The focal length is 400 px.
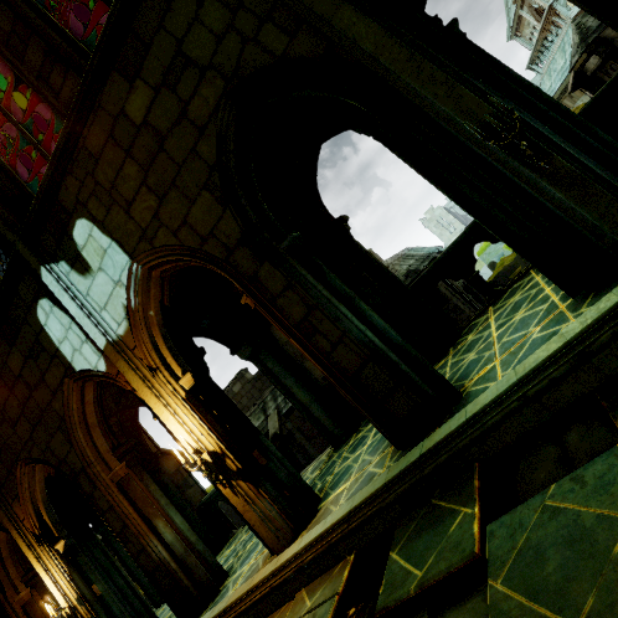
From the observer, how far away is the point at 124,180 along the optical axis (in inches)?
233

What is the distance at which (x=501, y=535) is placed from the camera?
2.90 meters

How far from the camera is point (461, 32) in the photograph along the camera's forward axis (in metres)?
4.04

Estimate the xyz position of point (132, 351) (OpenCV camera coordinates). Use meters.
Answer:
(-3.00, 0.70, 6.67)

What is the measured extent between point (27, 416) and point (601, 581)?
31.5ft

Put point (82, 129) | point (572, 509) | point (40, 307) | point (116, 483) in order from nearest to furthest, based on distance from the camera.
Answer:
point (572, 509), point (82, 129), point (40, 307), point (116, 483)

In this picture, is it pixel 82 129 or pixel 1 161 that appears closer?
pixel 82 129

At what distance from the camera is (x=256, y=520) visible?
624 cm

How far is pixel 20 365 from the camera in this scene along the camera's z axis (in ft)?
26.3

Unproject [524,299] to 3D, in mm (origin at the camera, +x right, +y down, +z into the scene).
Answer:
(3232, -170, 6124)

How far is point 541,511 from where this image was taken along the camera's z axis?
2758 millimetres

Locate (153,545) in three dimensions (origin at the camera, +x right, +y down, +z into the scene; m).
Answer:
(-2.93, 4.37, 7.72)

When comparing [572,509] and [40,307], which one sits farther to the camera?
[40,307]

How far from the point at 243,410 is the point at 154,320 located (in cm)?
1758

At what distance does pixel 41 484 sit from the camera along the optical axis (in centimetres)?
926

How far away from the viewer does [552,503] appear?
2.74 metres

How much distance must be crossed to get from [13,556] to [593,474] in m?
13.8

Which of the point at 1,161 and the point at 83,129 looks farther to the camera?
the point at 1,161

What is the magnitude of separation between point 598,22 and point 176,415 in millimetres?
20992

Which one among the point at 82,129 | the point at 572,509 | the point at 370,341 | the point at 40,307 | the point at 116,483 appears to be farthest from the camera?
the point at 116,483

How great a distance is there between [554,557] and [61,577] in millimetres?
10529

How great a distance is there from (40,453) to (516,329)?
931 centimetres

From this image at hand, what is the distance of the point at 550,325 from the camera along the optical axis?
451 cm
